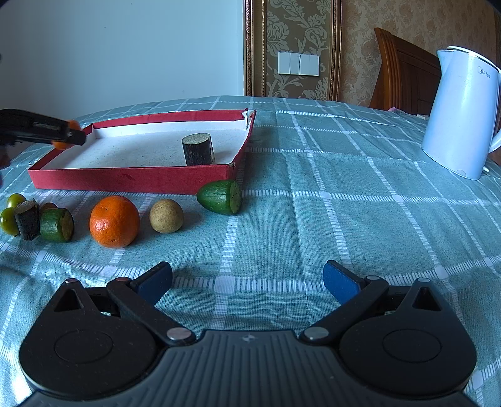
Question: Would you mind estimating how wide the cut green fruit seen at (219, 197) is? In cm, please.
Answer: 2.8

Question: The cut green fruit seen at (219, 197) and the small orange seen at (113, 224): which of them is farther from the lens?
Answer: cut green fruit

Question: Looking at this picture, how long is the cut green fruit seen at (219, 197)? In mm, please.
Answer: 40

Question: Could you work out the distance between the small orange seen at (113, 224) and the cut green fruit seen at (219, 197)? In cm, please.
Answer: 8.9

